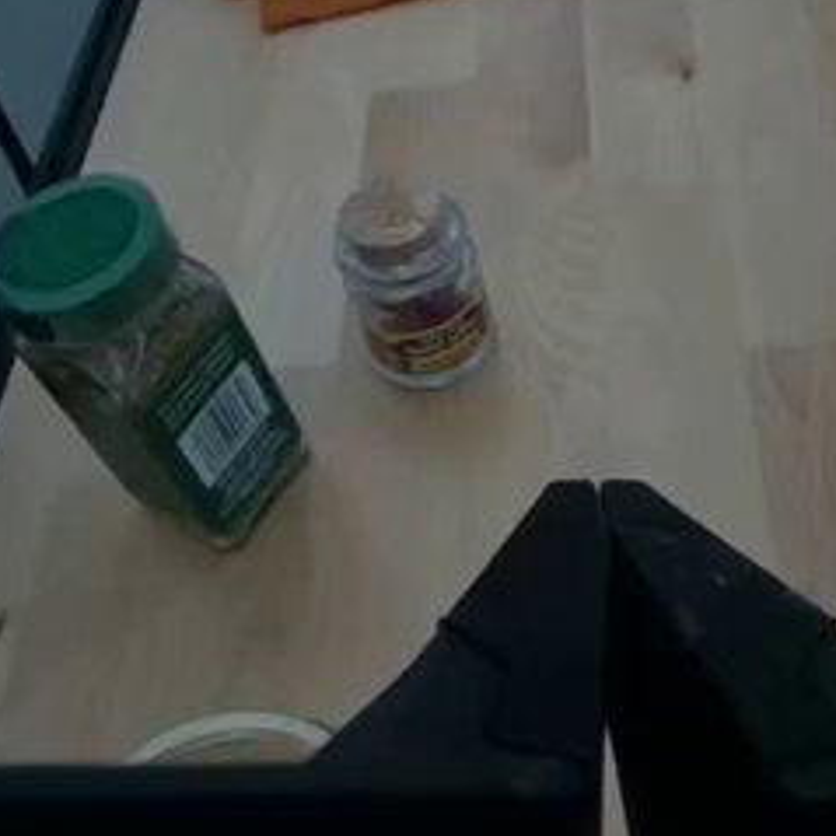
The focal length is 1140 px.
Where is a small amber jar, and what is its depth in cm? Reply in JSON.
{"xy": [411, 285], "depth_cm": 32.6}
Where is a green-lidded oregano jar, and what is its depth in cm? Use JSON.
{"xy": [141, 365], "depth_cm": 27.6}
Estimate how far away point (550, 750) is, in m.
0.059
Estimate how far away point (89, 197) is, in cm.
27.4
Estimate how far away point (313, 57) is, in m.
0.478
